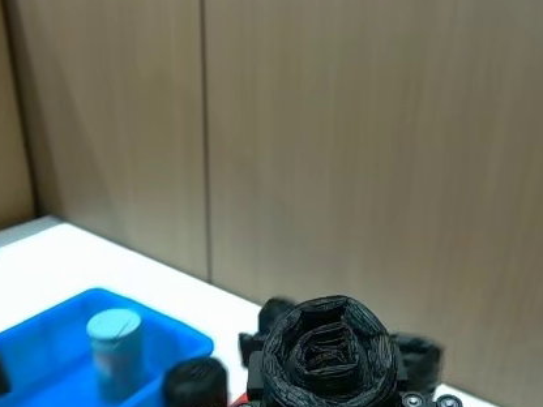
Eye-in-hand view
(1) How far into the scene is the cotton swabs @ x=112, y=350, counting from the camera in inches?
Solution: 19.4 inches
(2) What distance separates the spot at pixel x=193, y=247 from the camera in inches?
Solution: 28.5 inches
(3) Estimate depth: the spot at pixel x=380, y=166. Answer in inches.
Solution: 20.2 inches
(4) Which one is less deep in the scene, the spot at pixel x=362, y=324 or the spot at pixel x=30, y=358?
Solution: The spot at pixel x=362, y=324
(5) Could you estimate how far the spot at pixel x=183, y=238 is from the camera in inches?
Solution: 28.7 inches
